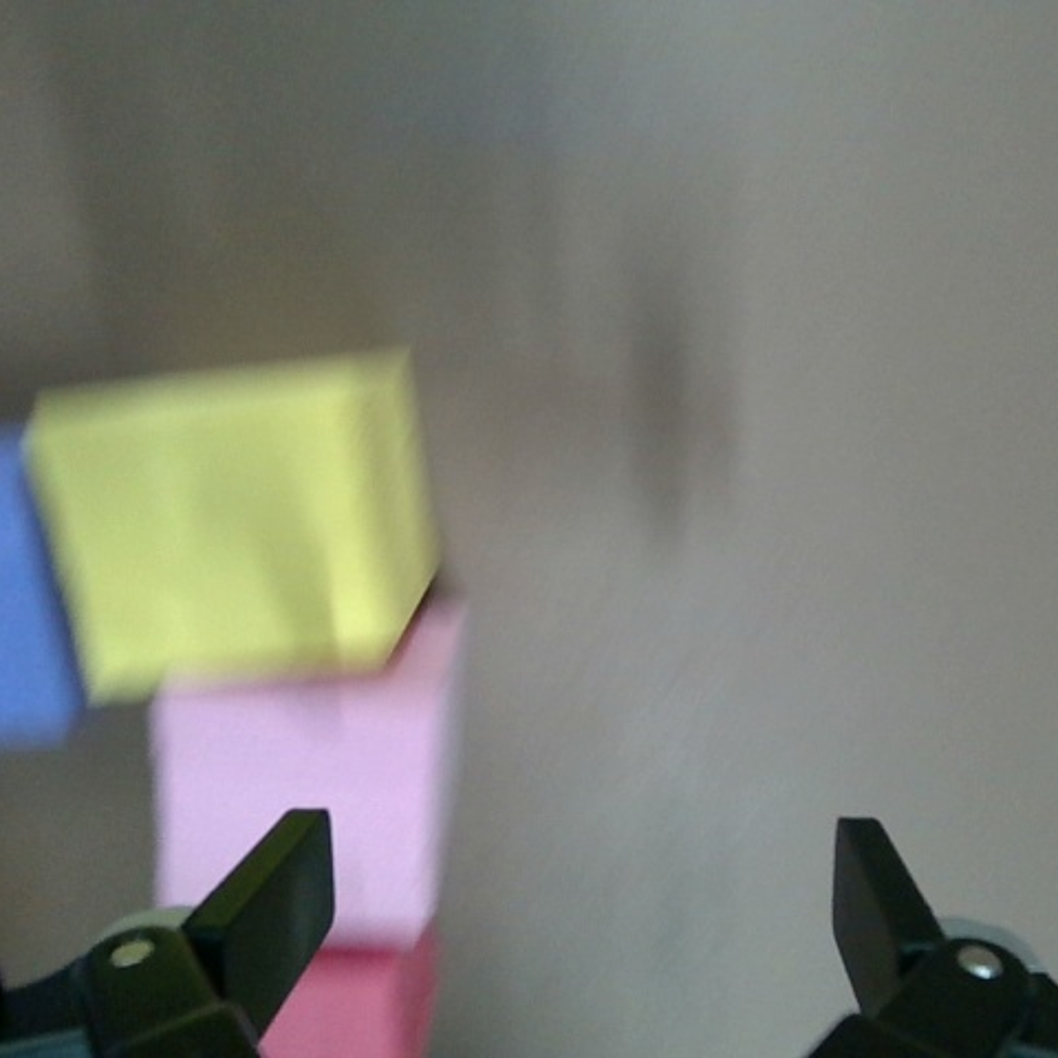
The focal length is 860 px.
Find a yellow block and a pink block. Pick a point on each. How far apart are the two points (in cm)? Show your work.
Yellow block: pixel (239, 516), depth ≈ 17.5 cm
Pink block: pixel (360, 748), depth ≈ 18.6 cm
Gap across the image ≈ 5.5 cm
Depth gap = 18.6 − 17.5 = 1.1 cm
Distance = √(gap across the image² + depth gap²) = √(5.5² + 1.1²) = 5.6 cm
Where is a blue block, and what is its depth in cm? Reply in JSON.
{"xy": [3, 682], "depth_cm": 18.2}
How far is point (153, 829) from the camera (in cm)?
25.2
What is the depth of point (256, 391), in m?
0.17
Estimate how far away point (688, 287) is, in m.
0.23
